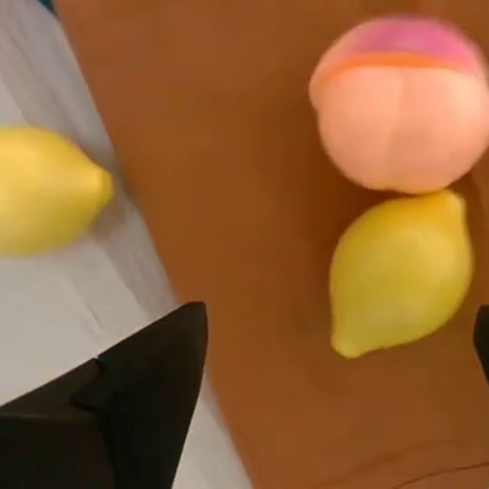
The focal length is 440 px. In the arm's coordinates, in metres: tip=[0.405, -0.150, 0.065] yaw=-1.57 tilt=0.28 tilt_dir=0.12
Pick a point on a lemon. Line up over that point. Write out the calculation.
Lemon: at (398, 273)
Going straight down, the gripper lands at: (330, 295)
Error right in the picture ≈ 0.020 m
Error up in the picture ≈ 0.009 m
Picture right, in the arm's axes = (cos(yaw), sin(yaw)) = (cos(-1.57), sin(-1.57)) = (0.001, -1.000)
Picture up, in the arm's axes = (-sin(yaw), cos(yaw)) = (1.000, 0.001)
Move = error right × picture right + error up × picture up = 0.020 × (0.001, -1.000) + 0.009 × (1.000, 0.001) = (0.009, -0.020) m
Target = tip + move = (0.405, -0.150) + (0.009, -0.020) = (0.414, -0.170) m
Distance to move = √(0.009² + (-0.020)²) = 0.022 m
Lined up before moving (within 0.02 m)? 0.022 ≥ 0.02, so no
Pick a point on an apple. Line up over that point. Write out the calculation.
Apple: at (408, 103)
Going straight down, the gripper lands at: (330, 295)
Error right in the picture ≈ 0.019 m
Error up in the picture ≈ 0.056 m
Picture right, in the arm's axes = (cos(yaw), sin(yaw)) = (cos(-1.57), sin(-1.57)) = (0.001, -1.000)
Picture up, in the arm's axes = (-sin(yaw), cos(yaw)) = (1.000, 0.001)
Move = error right × picture right + error up × picture up = 0.019 × (0.001, -1.000) + 0.056 × (1.000, 0.001) = (0.056, -0.019) m
Target = tip + move = (0.405, -0.150) + (0.056, -0.019) = (0.461, -0.169) m
Distance to move = √(0.056² + (-0.019)²) = 0.059 m
Lined up before moving (within 0.02 m)? 0.059 ≥ 0.02, so no
